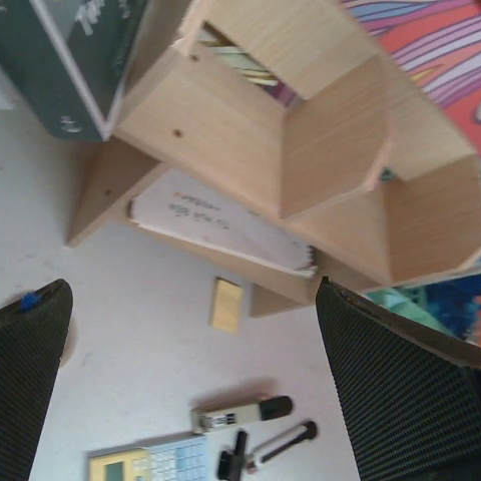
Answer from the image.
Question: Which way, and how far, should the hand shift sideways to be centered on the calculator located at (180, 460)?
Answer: 1.9 centimetres left to line up with the calculator located at (180, 460).

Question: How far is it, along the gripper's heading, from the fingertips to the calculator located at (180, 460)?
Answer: 1.9 centimetres or so.

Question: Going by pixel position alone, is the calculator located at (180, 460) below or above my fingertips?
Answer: The calculator located at (180, 460) appears below the fingertips in the 2D image.

